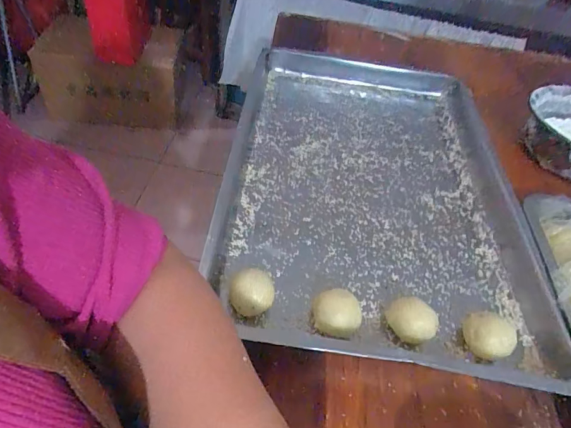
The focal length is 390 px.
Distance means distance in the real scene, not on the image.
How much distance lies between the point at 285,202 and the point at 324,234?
0.07m

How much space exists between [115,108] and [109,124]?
0.064 ft

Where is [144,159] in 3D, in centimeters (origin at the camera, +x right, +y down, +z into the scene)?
(-17.5, -6.8, 47.1)

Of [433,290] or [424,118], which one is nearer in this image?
[433,290]

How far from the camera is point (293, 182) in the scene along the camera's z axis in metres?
0.57

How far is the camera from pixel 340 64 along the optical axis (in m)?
0.77

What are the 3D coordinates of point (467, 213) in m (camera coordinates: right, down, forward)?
(0.256, -0.001, 0.556)

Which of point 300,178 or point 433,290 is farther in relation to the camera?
point 300,178

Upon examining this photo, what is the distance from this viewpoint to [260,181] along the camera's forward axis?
0.56 metres

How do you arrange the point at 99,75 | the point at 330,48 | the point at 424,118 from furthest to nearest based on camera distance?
the point at 330,48 → the point at 424,118 → the point at 99,75

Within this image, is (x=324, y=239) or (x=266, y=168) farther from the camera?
(x=266, y=168)

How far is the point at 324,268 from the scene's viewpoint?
1.548 feet

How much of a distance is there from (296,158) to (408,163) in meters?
0.18

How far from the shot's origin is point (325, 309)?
15.96 inches

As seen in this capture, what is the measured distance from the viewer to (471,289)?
1.553 feet

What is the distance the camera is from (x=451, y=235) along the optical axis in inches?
20.91

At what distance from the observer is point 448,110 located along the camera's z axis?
71.2 centimetres

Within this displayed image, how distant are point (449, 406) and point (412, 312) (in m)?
0.10

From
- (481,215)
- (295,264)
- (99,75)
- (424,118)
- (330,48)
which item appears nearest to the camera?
(99,75)

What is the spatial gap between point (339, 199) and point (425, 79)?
0.36m

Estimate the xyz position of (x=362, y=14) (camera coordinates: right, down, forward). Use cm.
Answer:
(23.9, -61.8, 120.9)

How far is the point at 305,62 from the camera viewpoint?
745mm

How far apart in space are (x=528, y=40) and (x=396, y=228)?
1027 mm
